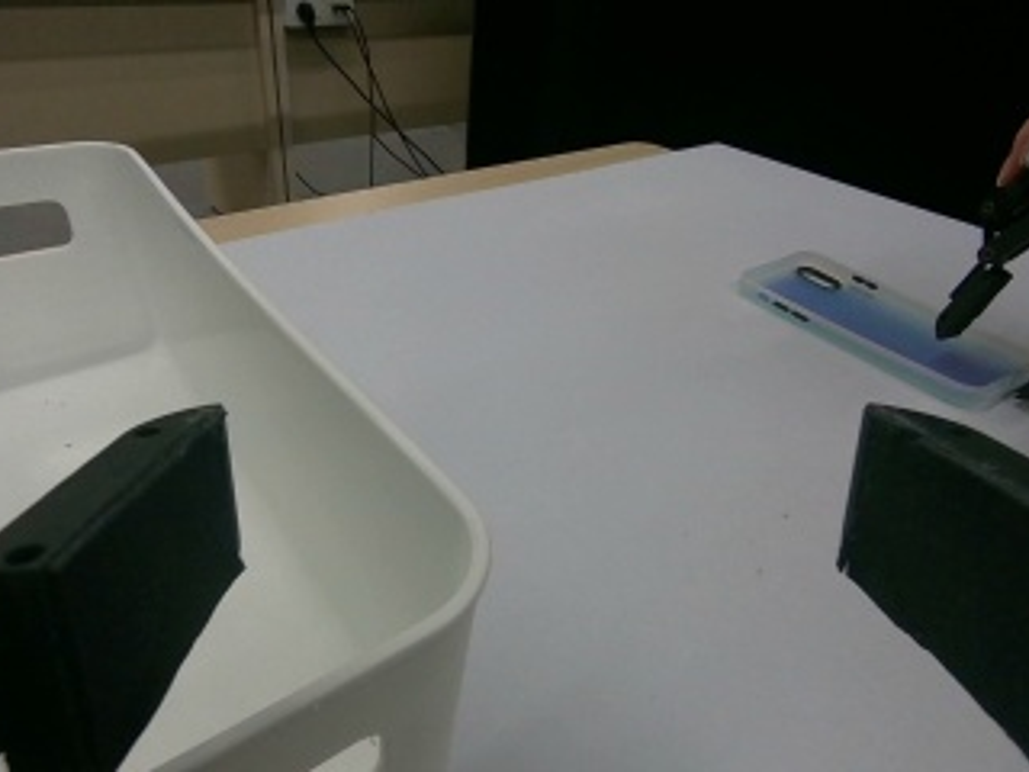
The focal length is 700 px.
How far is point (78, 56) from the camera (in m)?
1.393
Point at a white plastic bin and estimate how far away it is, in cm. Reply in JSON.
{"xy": [4, 358], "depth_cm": 29.9}
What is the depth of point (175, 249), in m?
0.246
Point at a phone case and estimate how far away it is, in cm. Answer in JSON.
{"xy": [969, 368], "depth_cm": 35.6}
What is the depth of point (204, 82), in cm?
154.2
